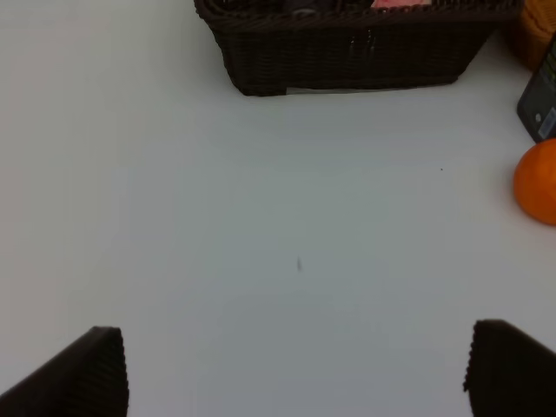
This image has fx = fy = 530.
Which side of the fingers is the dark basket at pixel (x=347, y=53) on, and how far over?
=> Right by 6.1 centimetres.
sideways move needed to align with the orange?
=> Right by 21.1 centimetres.
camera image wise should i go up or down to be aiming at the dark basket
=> Up.
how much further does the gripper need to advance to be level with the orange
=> About 31.4 centimetres.
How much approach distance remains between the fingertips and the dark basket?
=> About 41.6 centimetres.
